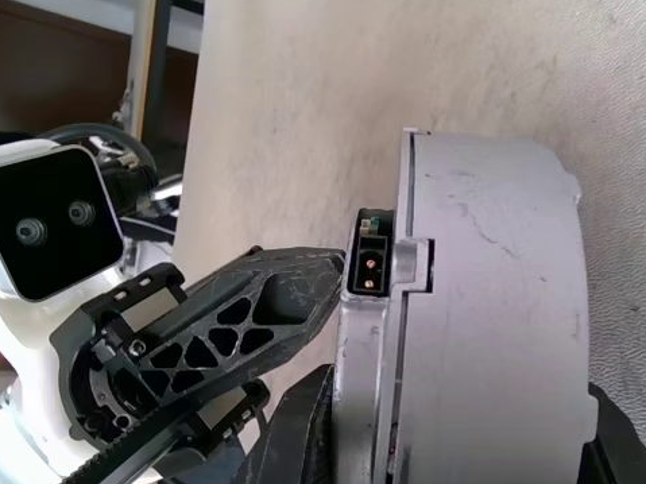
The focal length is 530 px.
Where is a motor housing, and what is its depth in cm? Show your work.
Position in the image: (475, 371)
Endpoints: (336, 365), (586, 382)
Apparent size = sqrt((586 - 336)^2 + (382 - 365)^2) = 251 px
True size ≈ 3.5 cm
Depth = focal length * true size / apparent size = 530 * 3.5 / 251 = 7.4 cm
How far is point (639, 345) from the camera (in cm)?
11.0
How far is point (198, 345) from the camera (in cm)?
12.9
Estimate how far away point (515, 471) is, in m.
0.068
